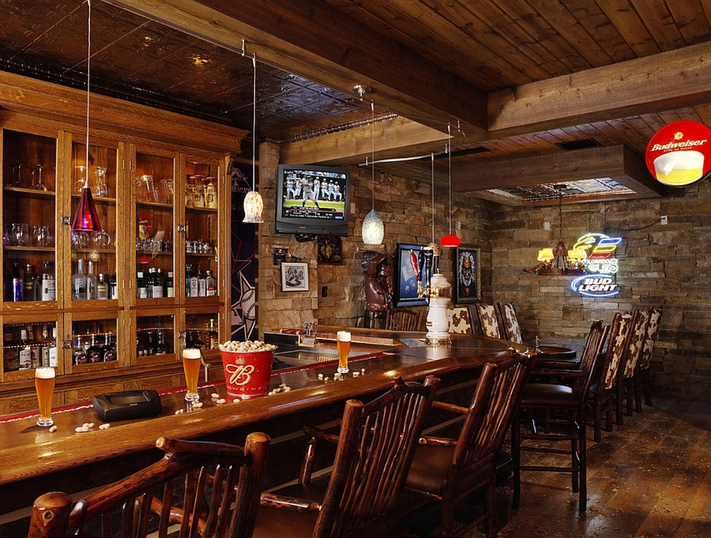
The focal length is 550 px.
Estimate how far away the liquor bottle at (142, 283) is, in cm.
398.0
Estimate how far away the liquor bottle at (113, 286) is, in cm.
380.3
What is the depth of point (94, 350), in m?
3.712
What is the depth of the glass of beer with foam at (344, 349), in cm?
263.7
